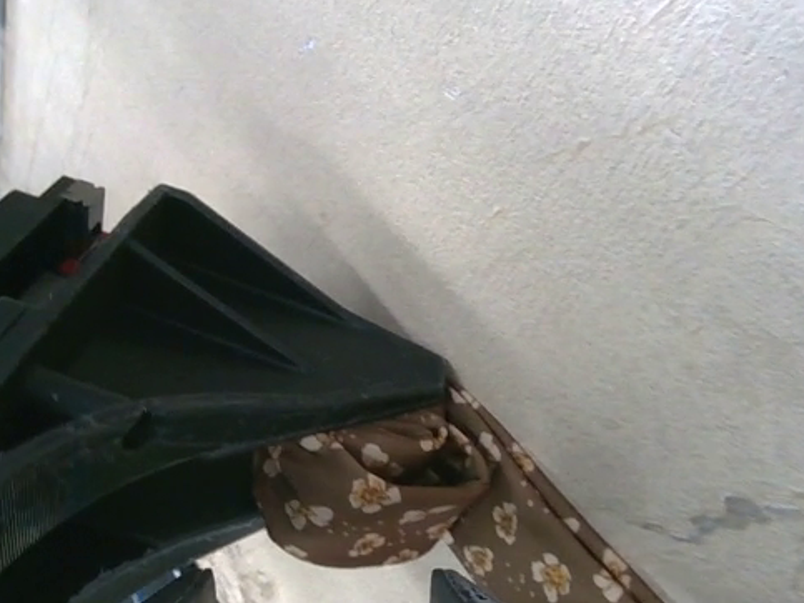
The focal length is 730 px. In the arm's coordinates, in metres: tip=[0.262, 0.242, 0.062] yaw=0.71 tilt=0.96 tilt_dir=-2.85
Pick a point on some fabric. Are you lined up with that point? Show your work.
Fabric: pixel (402, 485)
Where the gripper would land, going straight down: (453, 509)
Offset right in the picture ≈ -0.007 m
Offset up in the picture ≈ 0.007 m
Picture right, in the arm's axes = (cos(yaw), sin(yaw)) = (cos(0.71), sin(0.71)) = (0.758, 0.652)
Picture up, in the arm's axes = (-sin(yaw), cos(yaw)) = (-0.652, 0.758)
Move = offset right × picture right + offset up × picture up = -0.007 × (0.758, 0.652) + 0.007 × (-0.652, 0.758) = (-0.010, 0.001) m
Goal = tip + move = (0.262, 0.242) + (-0.010, 0.001) = (0.252, 0.243) m
Distance to move = √((-0.010)² + 0.001²) = 0.010 m
Lined up (within 0.02 m)? 0.010 < 0.02, so yes
